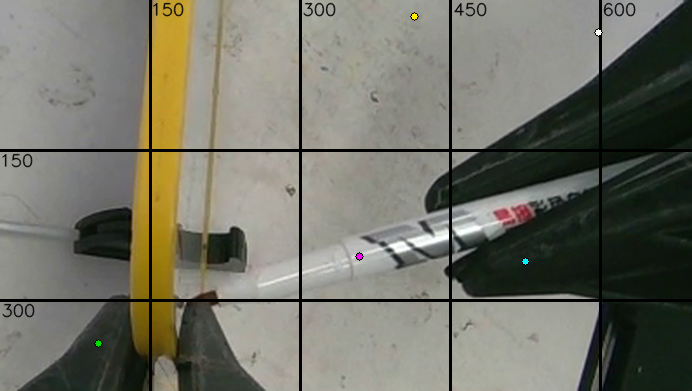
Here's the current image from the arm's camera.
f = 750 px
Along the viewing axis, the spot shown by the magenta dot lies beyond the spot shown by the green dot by 6 cm.
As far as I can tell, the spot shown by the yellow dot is 44 cm from the camera.
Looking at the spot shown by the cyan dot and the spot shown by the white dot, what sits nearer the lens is the spot shown by the cyan dot.
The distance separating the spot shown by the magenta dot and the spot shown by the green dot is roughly 7 cm.
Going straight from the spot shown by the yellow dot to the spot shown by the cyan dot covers 29 cm.
